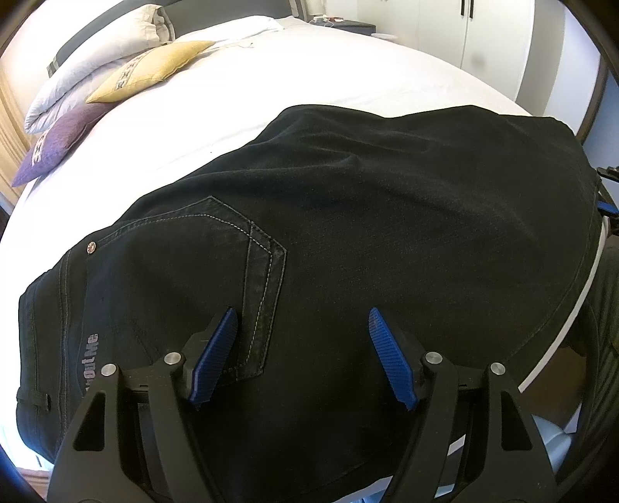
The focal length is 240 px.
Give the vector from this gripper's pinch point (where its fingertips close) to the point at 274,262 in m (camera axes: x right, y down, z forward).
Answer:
(-0.014, -0.029, 0.000)

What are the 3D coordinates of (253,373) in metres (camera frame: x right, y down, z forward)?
(-0.023, 0.059, 0.105)

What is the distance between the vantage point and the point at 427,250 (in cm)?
12.8

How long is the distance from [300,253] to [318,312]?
3.4cm

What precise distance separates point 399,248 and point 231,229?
0.330ft

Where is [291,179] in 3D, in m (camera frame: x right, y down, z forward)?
(-0.006, -0.045, 0.146)

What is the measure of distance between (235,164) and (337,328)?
137mm

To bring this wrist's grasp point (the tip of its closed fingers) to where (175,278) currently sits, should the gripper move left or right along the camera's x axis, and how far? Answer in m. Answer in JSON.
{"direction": "left", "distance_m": 0.075}

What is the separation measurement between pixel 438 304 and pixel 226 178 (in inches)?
6.05

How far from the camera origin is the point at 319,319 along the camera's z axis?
11.6cm

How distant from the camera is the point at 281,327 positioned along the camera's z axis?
11.5 centimetres

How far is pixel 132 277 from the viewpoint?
0.13 m

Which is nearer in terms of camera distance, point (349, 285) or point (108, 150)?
point (349, 285)

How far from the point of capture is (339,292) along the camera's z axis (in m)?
0.12

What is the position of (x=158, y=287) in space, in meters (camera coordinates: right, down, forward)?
(-0.087, 0.022, 0.126)

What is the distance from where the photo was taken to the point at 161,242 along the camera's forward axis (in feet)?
0.45

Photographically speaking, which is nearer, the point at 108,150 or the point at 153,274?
the point at 153,274

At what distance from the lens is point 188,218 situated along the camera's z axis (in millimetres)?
146

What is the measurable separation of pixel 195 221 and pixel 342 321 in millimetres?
109

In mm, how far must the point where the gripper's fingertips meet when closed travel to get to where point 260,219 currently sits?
60

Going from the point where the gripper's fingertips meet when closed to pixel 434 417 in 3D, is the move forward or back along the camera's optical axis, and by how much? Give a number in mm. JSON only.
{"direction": "back", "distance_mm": 86}

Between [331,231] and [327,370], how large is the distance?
7.6 centimetres

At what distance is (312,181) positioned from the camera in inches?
5.65

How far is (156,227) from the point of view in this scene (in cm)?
14.3

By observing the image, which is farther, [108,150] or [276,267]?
[108,150]
